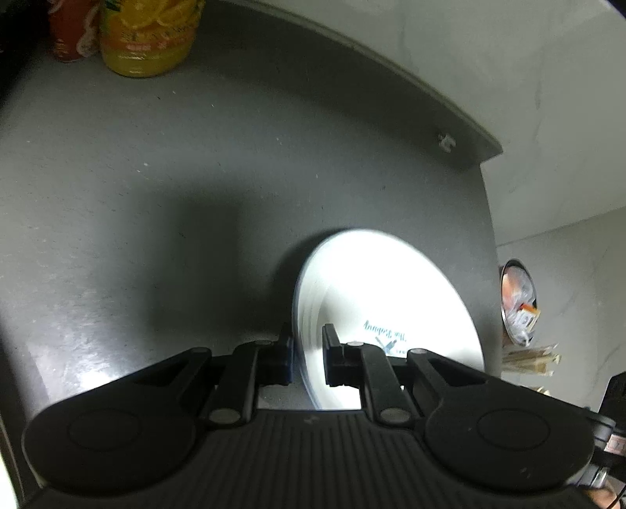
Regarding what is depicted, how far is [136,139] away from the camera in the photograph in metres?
0.151

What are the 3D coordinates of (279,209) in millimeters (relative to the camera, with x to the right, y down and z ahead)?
(-19, -33, 186)

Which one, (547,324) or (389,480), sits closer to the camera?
(389,480)

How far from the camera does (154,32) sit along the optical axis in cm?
11.6

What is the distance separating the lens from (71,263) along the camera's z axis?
12.2cm

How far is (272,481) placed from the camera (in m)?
0.042

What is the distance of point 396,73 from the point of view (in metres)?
0.213

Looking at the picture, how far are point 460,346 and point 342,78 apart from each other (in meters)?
0.242

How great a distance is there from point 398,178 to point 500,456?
0.775 ft

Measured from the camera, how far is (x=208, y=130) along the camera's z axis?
17.4cm

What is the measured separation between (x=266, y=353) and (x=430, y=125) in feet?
0.882

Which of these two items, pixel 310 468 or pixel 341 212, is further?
pixel 341 212

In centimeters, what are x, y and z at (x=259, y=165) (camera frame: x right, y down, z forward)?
(-3.3, -6.3, 18.6)

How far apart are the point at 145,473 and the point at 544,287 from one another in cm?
92.3

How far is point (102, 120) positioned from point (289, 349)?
0.184 metres

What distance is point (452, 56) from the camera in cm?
18.0

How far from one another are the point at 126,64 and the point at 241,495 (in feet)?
0.748

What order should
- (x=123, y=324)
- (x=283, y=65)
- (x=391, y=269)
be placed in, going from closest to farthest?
(x=123, y=324), (x=391, y=269), (x=283, y=65)

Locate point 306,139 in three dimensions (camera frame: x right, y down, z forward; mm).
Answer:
(-2, -91, 208)

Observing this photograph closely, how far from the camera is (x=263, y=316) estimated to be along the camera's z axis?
0.550 feet

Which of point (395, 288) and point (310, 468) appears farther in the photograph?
point (395, 288)

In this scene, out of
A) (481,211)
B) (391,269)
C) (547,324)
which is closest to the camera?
(391,269)

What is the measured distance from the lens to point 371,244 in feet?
0.592
